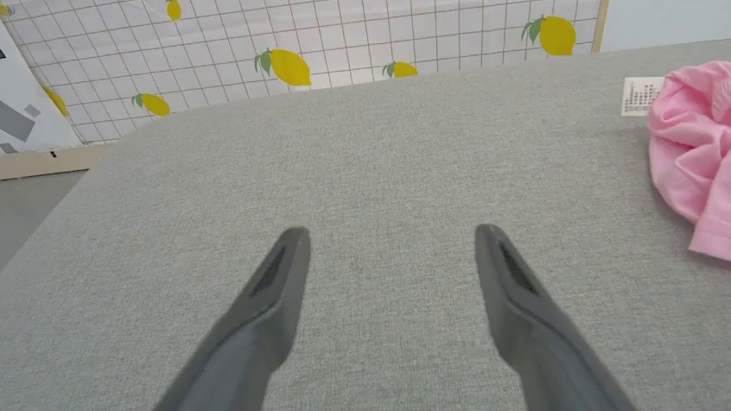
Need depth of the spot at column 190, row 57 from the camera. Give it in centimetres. 94.3 cm
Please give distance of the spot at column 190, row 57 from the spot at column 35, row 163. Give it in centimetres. 57.6 cm
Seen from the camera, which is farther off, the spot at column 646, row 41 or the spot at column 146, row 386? The spot at column 646, row 41
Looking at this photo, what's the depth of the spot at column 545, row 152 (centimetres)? 29.8 cm
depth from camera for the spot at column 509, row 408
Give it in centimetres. 18.0 cm
